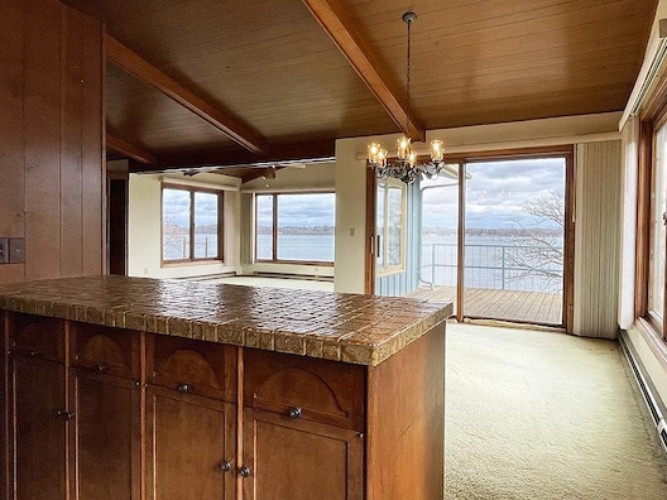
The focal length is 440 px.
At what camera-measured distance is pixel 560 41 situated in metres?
3.63

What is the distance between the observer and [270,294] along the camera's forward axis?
1868 millimetres

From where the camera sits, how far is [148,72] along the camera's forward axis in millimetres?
4799

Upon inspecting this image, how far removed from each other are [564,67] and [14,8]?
4183 millimetres

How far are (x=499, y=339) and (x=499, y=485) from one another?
2.95 metres

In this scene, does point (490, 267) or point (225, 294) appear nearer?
point (225, 294)

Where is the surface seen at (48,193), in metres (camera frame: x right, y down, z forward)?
(-1.54, -0.31, 2.48)

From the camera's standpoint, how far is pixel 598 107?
4.58m

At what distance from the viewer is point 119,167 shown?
8556 mm

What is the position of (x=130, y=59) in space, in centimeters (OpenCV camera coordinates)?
(-207, -195, 463)

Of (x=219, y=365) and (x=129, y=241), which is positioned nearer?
(x=219, y=365)

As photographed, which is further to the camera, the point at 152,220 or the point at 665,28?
the point at 152,220

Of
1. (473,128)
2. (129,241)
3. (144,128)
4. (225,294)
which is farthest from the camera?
(129,241)

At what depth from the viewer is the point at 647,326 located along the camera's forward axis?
3.29 meters

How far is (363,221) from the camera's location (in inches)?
244

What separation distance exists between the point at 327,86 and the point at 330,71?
33cm

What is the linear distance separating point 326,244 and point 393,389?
915 centimetres

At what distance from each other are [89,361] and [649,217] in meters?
4.29

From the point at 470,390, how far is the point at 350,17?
3.25m

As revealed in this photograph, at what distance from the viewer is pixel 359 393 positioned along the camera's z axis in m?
1.06

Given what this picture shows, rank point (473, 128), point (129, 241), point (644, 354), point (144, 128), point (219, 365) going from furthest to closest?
point (129, 241), point (144, 128), point (473, 128), point (644, 354), point (219, 365)

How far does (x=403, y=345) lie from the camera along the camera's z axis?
3.86 ft

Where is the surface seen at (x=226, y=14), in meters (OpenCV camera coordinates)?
(-0.92, -2.05, 3.86)
